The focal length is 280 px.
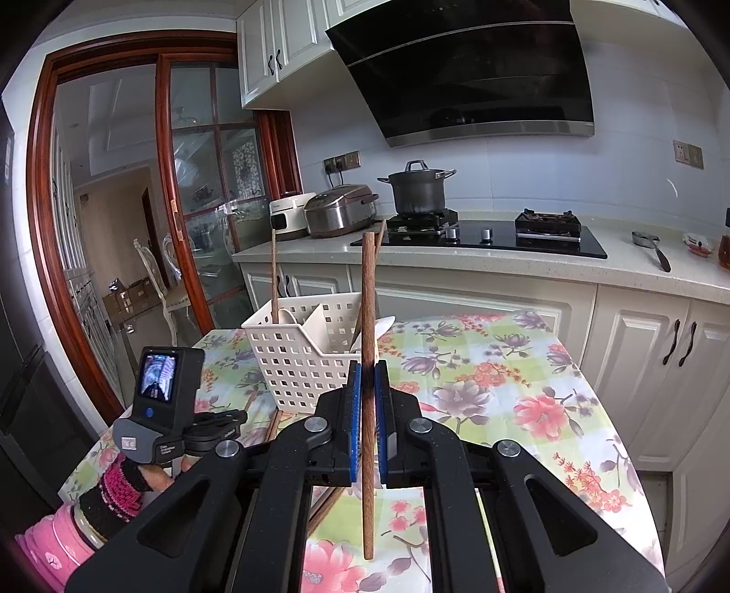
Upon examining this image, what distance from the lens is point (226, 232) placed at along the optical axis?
1475 millimetres

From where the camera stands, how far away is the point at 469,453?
72 millimetres

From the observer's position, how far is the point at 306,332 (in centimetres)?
32.8

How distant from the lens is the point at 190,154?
1180mm

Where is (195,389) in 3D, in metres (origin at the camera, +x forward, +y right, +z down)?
(0.221, -0.162, 0.083)

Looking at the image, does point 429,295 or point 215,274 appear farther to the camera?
point 215,274

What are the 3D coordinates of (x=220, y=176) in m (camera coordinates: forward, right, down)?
(1.364, -0.853, -0.727)

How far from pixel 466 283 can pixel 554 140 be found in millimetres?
767

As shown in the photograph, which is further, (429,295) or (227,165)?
(227,165)

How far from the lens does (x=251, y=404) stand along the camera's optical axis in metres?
0.400

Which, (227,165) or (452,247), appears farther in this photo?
(227,165)

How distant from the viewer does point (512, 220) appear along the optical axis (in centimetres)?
101.4

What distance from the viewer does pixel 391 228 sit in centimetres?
101.0

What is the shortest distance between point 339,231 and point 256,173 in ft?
2.807

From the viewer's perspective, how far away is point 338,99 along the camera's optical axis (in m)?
1.266

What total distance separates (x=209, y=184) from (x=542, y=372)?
169.1cm

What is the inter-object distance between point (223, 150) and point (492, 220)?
1496mm

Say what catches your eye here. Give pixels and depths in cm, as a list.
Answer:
- basket (297,365): 32.7 cm
